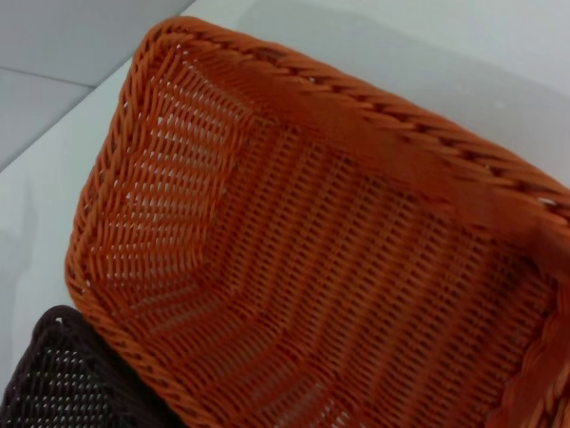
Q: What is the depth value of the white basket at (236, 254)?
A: Not in the image.
